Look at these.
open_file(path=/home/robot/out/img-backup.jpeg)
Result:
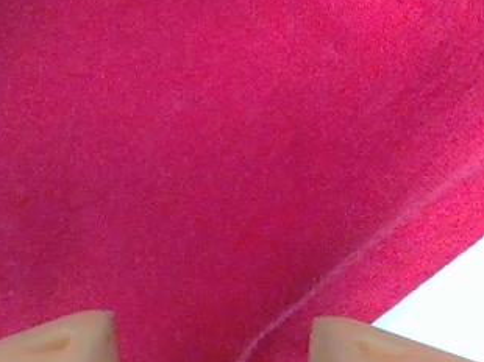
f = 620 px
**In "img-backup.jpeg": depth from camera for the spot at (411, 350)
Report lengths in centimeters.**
Around 8.2cm.

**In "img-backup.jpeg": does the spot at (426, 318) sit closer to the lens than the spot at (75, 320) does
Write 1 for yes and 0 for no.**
0

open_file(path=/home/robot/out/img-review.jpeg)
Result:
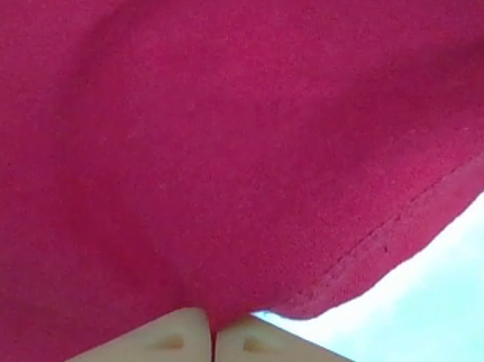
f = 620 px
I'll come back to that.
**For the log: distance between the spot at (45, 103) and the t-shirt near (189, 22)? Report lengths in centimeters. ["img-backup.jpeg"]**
Around 3.0cm.

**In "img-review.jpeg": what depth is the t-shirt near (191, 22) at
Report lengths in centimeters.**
Around 13.7cm.

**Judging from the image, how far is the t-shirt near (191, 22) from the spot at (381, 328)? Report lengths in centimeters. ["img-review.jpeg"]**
Around 9.1cm.

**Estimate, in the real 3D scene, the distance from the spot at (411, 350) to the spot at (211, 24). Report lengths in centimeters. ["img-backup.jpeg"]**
Around 6.0cm.

